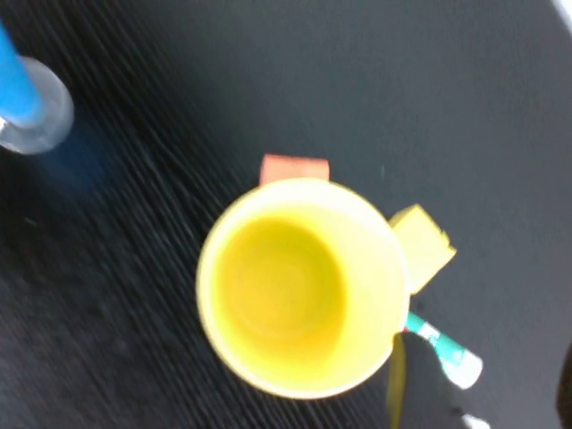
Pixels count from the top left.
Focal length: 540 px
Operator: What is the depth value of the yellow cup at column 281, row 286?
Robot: 30.5 cm
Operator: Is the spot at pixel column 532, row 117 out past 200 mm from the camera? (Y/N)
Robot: Y
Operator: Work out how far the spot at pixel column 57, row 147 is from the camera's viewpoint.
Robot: 31.4 cm
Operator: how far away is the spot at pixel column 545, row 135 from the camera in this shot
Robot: 36.7 cm
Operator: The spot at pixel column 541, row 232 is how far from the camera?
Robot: 36.1 cm
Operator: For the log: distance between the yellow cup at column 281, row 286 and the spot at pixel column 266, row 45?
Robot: 14.8 cm
